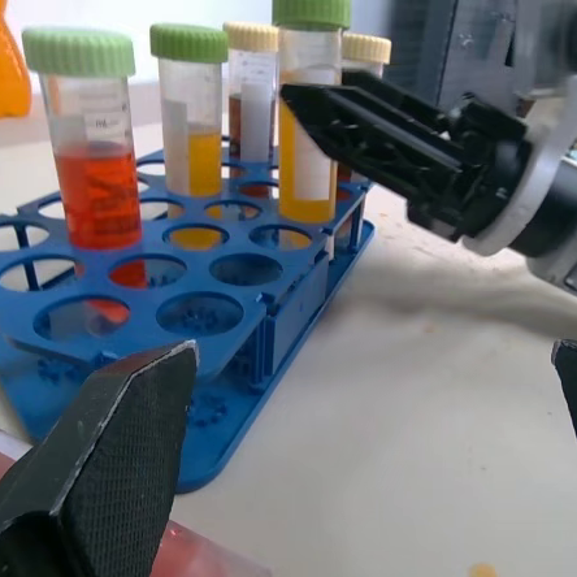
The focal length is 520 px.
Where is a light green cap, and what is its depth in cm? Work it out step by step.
Pixel: (73, 52)
Opposite edges: (77, 75), (80, 30)
Size in pixels = √((80 − 77)² + (75 − 30)²) = 45 px
Real size ≈ 1.5 cm
Distance = focal length × real size / size in pixels = 520 × 1.5 / 45 = 17.3 cm
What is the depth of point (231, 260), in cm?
20.7
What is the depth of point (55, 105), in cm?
17.3
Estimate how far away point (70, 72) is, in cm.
16.5
